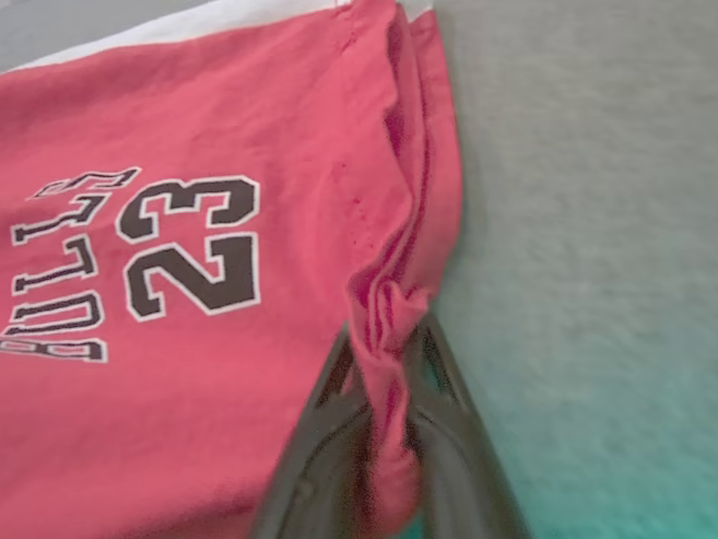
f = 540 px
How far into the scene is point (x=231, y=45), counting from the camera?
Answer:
approximately 6.3 inches
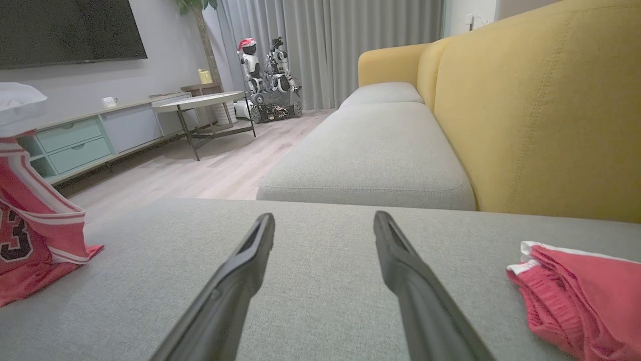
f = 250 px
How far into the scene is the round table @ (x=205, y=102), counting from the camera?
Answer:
approximately 77.3 inches
